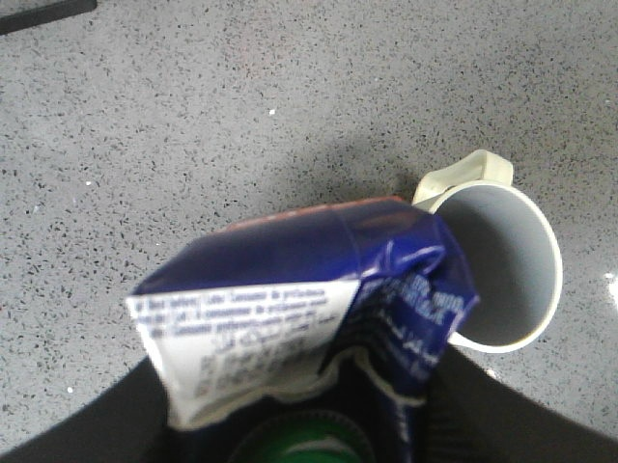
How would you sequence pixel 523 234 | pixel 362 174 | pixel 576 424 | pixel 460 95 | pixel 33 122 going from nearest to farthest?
pixel 576 424
pixel 523 234
pixel 33 122
pixel 362 174
pixel 460 95

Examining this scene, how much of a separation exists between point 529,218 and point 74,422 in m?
0.234

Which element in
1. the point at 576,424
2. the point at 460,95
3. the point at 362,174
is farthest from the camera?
the point at 460,95

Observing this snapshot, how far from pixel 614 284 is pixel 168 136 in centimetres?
35.3

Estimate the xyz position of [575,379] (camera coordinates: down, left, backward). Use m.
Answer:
(0.123, -0.196, -0.354)

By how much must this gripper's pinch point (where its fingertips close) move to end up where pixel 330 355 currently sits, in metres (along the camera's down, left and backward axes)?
(-0.008, -0.004, 0.032)

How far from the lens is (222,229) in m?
0.297

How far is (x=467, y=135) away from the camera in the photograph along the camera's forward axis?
0.361 m

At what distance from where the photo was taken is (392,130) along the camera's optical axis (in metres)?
0.343

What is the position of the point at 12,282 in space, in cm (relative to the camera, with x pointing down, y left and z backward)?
(3.8, 16.1, -26.1)

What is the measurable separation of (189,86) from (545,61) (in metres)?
0.286

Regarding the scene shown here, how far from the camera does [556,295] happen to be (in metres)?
0.238

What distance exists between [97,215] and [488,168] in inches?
8.68

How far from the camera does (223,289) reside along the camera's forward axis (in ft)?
0.219

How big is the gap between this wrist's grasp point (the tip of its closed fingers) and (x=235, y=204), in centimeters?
19.4

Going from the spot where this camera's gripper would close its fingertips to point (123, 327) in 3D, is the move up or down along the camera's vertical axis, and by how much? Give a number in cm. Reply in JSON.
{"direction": "down", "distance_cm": 3.3}

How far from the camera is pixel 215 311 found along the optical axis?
0.222 ft

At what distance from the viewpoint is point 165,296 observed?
0.065m

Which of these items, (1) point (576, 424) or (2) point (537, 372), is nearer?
(1) point (576, 424)

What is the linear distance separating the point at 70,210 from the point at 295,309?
24.3 cm

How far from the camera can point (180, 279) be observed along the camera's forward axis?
0.218 feet

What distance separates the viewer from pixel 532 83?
0.385 m

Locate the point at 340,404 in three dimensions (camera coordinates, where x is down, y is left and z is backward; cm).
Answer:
(3.5, -0.6, -8.8)

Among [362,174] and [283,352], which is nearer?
[283,352]

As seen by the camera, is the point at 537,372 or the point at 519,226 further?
the point at 537,372

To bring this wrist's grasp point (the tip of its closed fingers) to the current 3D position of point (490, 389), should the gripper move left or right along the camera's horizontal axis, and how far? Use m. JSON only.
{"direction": "right", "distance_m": 0.028}
